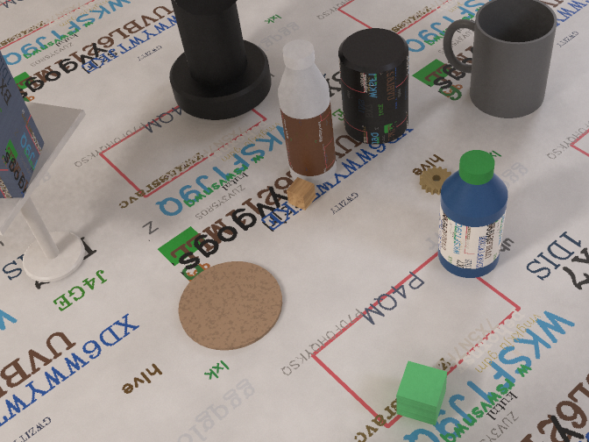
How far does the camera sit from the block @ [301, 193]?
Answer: Depth: 83.6 cm.
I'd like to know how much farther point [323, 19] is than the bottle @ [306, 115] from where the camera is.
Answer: Roughly 27.0 cm.
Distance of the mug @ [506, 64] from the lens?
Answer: It's 85.0 cm away.
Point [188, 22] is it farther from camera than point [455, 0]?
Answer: No.
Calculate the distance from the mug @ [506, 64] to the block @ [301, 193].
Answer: Around 26.0 cm.
